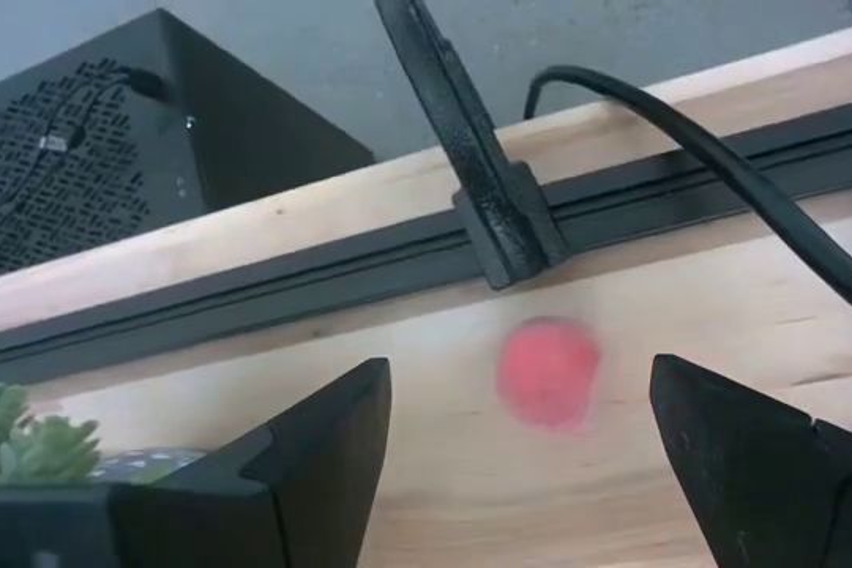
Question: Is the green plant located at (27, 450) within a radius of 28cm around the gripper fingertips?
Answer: Yes.

